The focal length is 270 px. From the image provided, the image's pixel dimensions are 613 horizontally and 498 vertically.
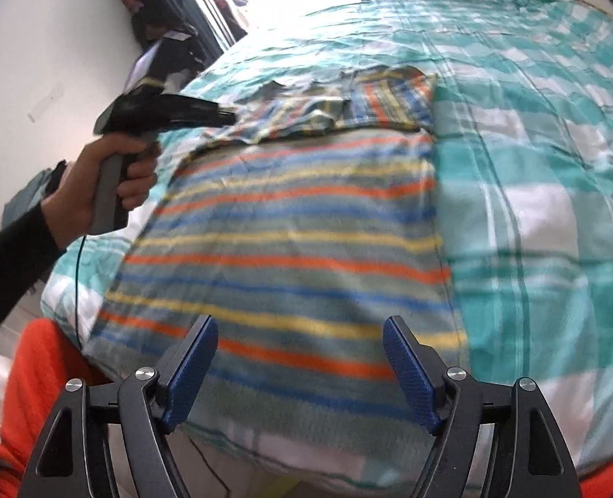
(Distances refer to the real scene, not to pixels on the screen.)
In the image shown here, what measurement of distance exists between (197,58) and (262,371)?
8.419ft

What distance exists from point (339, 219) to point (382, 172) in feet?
0.23

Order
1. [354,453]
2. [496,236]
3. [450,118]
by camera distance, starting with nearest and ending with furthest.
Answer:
[354,453], [496,236], [450,118]

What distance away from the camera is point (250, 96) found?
471 millimetres

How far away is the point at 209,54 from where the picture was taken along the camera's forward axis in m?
1.90

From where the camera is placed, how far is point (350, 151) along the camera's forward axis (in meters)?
0.28

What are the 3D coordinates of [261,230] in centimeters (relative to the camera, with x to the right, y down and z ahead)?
(-4.2, -1.7, 24.7)

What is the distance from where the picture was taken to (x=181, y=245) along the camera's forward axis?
0.891 feet

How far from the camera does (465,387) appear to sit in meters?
0.06

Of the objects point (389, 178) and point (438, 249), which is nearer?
point (438, 249)

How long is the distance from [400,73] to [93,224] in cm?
46.2

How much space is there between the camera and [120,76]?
1.46 metres

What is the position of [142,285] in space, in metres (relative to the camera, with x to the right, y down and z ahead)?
(-0.183, 0.041, 0.258)

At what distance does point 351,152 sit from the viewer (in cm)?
27.4

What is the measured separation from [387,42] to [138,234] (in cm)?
65.0

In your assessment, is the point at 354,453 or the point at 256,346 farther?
the point at 256,346

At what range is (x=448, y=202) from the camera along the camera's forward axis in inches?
7.97

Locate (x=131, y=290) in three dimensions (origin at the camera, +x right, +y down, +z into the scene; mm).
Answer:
(-201, 49, 259)

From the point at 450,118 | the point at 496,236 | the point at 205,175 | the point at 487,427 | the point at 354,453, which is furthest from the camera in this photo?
the point at 205,175

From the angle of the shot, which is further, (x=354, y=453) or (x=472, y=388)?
(x=354, y=453)

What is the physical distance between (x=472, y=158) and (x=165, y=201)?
1.282 feet

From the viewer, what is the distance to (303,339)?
0.18m

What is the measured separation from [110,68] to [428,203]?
2.46 m
